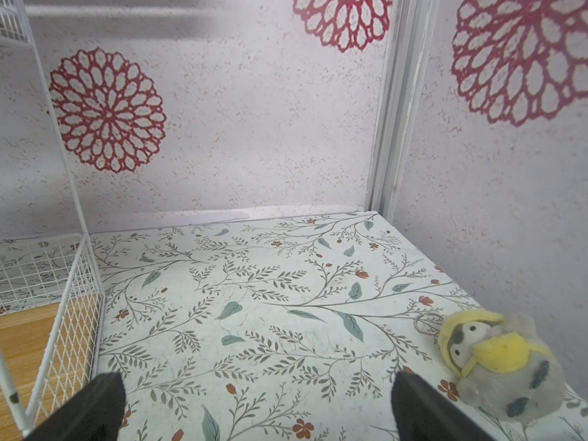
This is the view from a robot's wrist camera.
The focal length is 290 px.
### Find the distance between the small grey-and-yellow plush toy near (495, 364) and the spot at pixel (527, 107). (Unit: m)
Close to 0.25 m.

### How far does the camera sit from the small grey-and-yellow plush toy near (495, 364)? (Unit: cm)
23 cm or so.

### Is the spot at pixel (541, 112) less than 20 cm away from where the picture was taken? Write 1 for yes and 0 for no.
0

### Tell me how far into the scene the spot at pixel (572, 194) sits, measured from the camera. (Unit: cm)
It's about 30 cm away.

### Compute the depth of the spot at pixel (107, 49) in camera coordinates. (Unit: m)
Estimated at 0.39 m.

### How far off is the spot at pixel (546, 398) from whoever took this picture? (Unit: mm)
It's roughly 219 mm from the lens.

